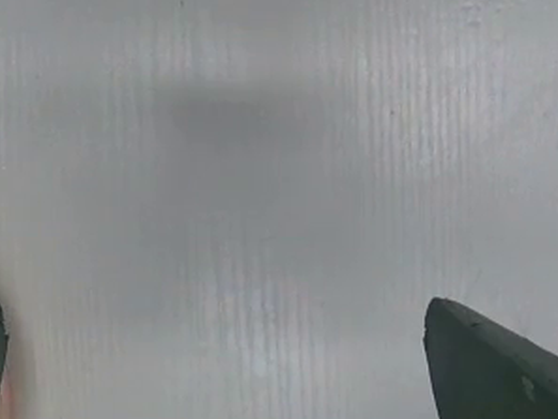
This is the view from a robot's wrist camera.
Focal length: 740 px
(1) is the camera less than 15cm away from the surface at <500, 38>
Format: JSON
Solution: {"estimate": false}
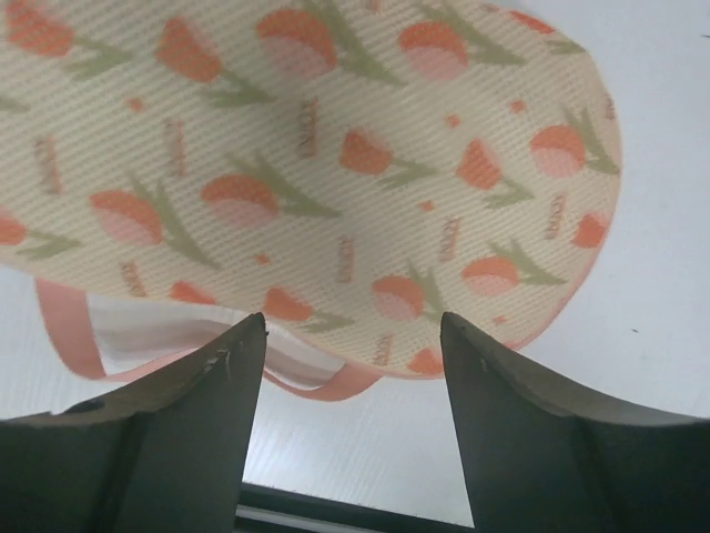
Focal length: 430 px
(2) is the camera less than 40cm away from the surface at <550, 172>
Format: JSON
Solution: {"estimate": true}
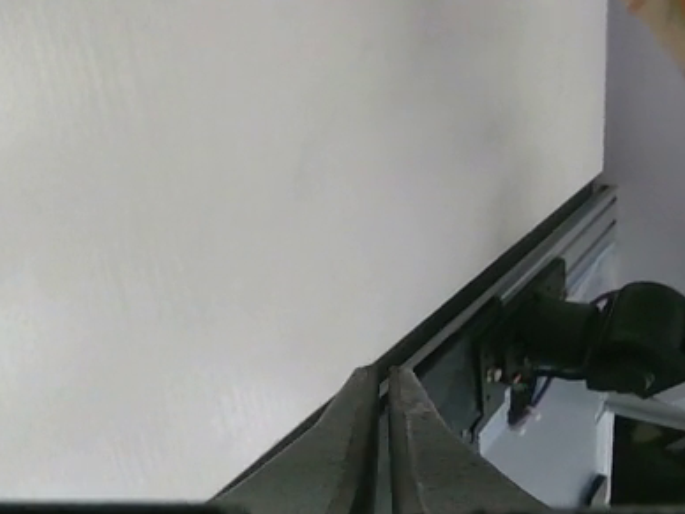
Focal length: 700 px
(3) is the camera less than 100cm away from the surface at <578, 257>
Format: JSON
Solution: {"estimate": true}
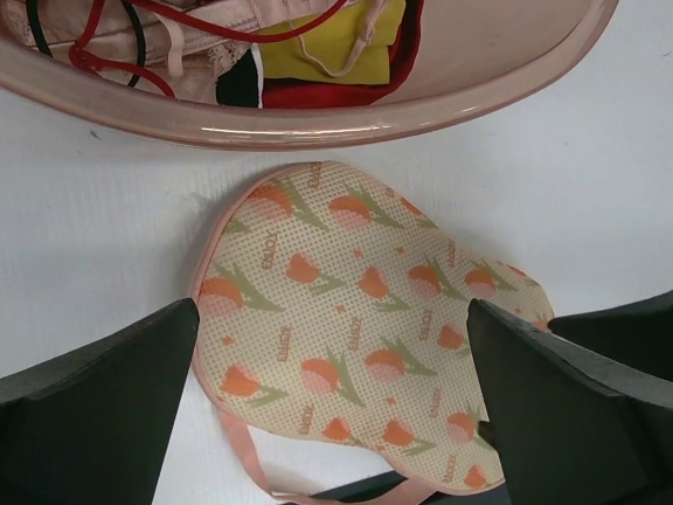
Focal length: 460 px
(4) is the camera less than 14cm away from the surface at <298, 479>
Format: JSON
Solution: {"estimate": false}
